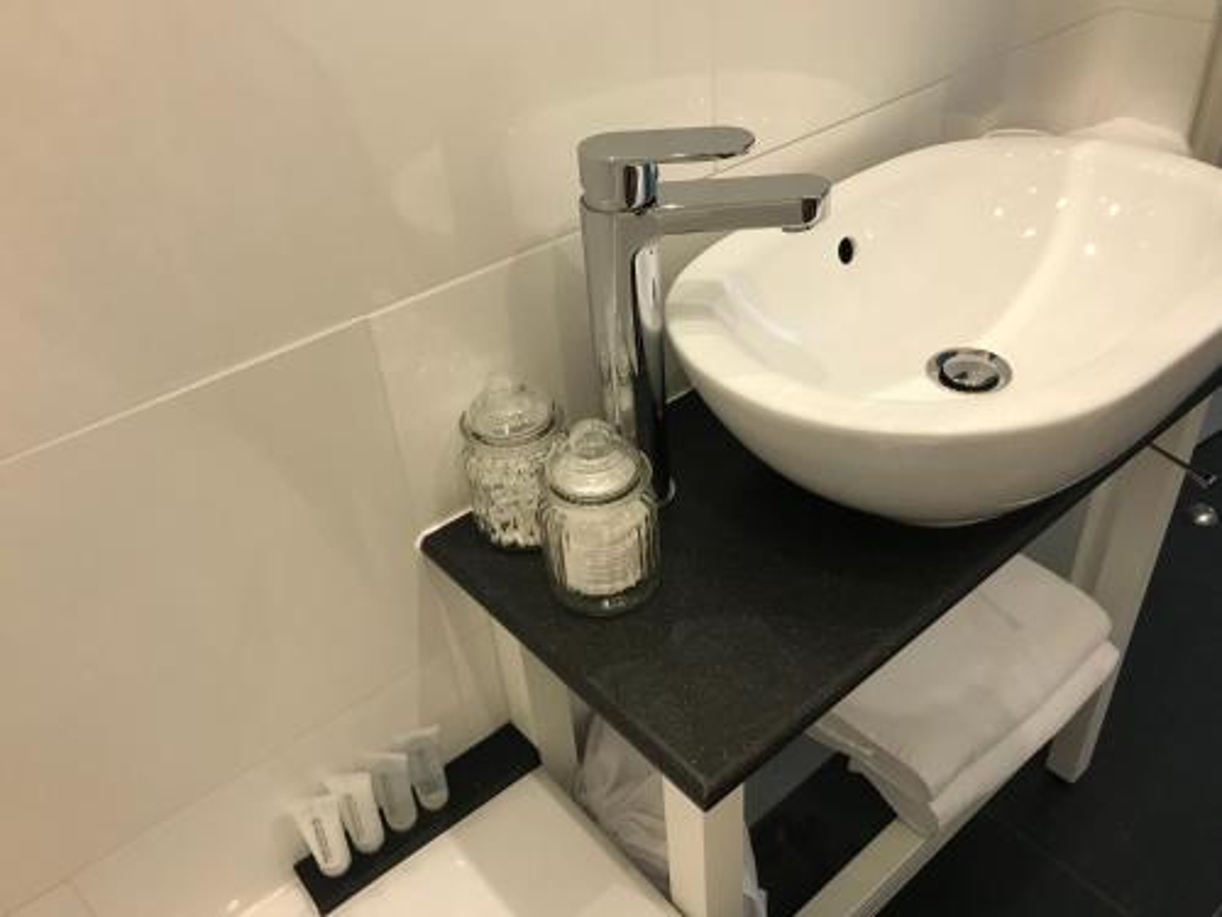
Prompt: Of the two, the glass jar lid at pixel [595, 465] and the stacked towel at pixel [973, 695], which is closest to the camera?
Response: The glass jar lid

Prompt: Roughly how far is the toiletry tube at pixel [358, 808] from the stacked towel at pixel [973, 695] in the actual scene?
Response: 60 cm

Prompt: Could you estimate how far the small glass jar at pixel [600, 522] is from the camera?
Response: 121 cm

Prompt: Is the spot at [91, 536] located more distant from the camera compared to the toiletry tube at pixel [358, 808]? Reply YES or NO.
Response: NO

Prompt: Looking at this photo, what's the depth of the white plastic tube at pixel [323, 832]?
Response: 136 cm

